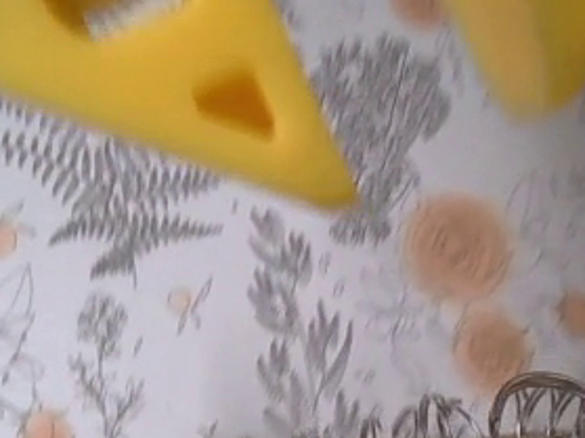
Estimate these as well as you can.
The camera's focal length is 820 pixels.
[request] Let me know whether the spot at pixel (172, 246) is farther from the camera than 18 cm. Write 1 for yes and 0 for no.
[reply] 1
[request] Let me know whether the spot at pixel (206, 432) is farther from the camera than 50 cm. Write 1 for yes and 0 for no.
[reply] 0
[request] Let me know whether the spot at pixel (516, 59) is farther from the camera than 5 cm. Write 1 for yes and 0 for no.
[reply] 1
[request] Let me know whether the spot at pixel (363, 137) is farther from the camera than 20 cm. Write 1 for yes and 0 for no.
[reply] 1
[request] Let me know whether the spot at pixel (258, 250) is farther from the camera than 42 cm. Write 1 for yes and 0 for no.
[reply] 0
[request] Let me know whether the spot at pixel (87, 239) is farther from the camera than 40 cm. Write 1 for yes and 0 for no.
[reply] 0
